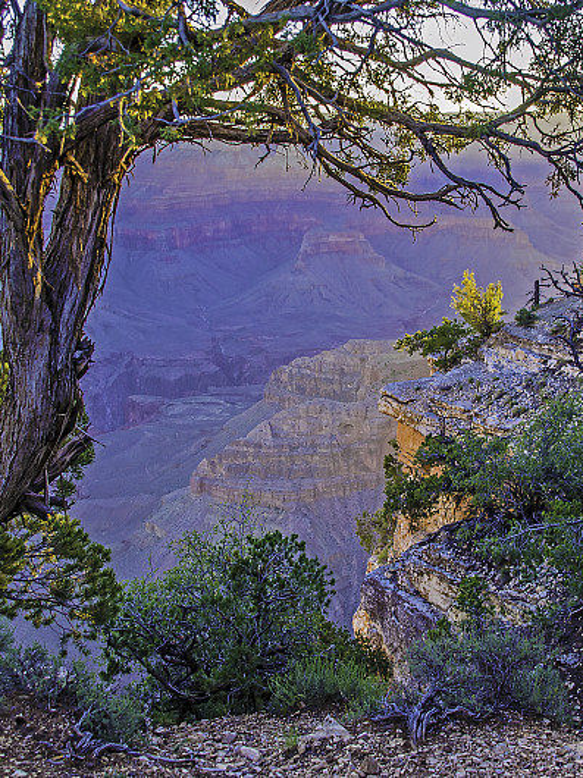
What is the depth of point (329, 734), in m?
4.58
